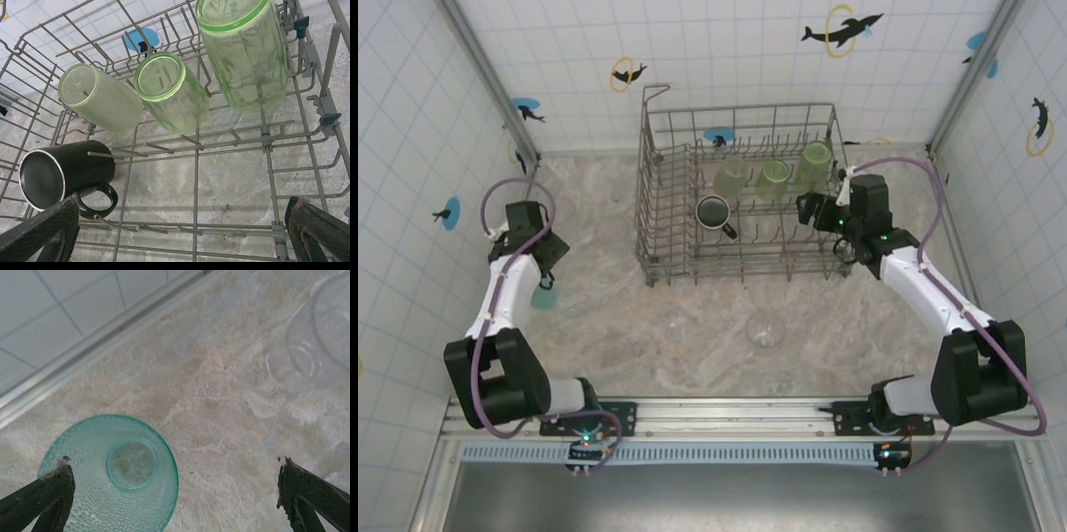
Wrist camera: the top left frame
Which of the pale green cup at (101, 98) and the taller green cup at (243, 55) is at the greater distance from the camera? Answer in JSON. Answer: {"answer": "pale green cup"}
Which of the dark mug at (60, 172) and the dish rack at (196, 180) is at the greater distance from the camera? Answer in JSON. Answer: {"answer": "dish rack"}
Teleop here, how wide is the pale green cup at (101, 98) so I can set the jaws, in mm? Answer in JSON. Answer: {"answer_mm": 67}
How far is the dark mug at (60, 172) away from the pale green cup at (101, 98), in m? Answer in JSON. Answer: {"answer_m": 0.102}
